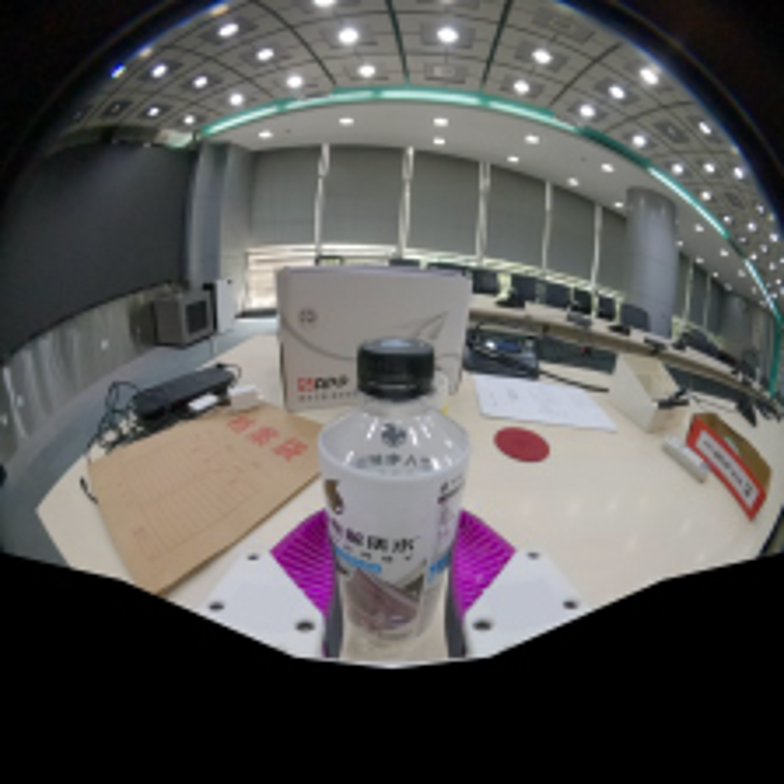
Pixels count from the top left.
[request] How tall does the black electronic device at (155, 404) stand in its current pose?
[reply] As it sits, the black electronic device at (155, 404) is 3.3 cm tall.
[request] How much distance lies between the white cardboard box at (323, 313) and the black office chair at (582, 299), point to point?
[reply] From the white cardboard box at (323, 313) to the black office chair at (582, 299) it is 610.8 cm.
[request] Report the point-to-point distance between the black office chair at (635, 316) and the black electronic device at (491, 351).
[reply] Measured point to point, the black office chair at (635, 316) and the black electronic device at (491, 351) are 346.8 cm apart.
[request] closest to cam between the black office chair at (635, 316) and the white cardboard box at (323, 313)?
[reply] In the comparison between the black office chair at (635, 316) and the white cardboard box at (323, 313), the closer to the camera is the white cardboard box.
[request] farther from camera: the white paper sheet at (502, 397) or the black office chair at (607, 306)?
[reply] Of the two, the white paper sheet at (502, 397) and the black office chair at (607, 306), the farther is the black office chair.
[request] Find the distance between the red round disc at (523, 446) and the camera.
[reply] From where the picture was taken, the red round disc at (523, 446) is about 42.6 cm away.
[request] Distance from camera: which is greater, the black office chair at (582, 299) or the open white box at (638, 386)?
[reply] In this photo, of the black office chair at (582, 299) and the open white box at (638, 386), the more distant one is the black office chair.
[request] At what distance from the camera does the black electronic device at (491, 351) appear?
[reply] The black electronic device at (491, 351) sits 71.7 cm from the camera.
